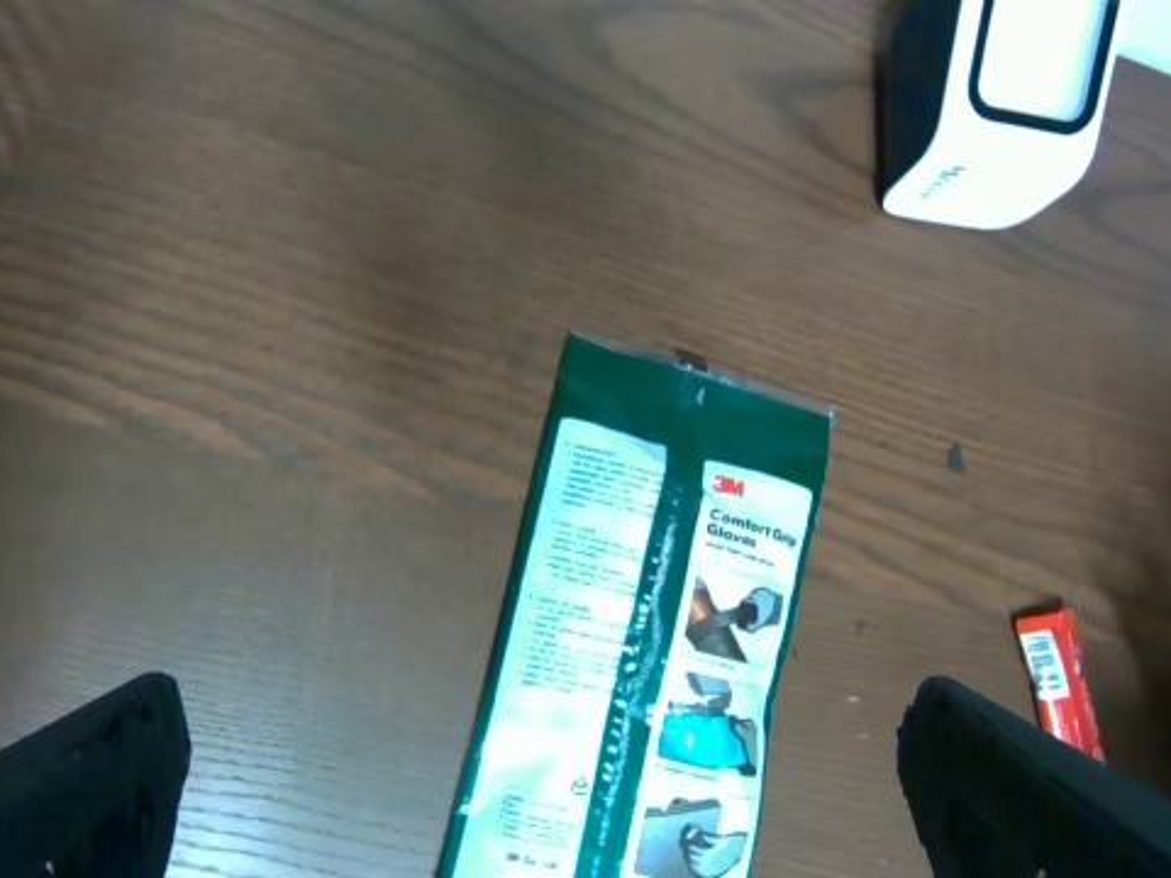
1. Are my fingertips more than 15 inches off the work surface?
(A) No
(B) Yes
(A)
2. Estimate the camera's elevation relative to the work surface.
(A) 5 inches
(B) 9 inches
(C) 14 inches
(C)
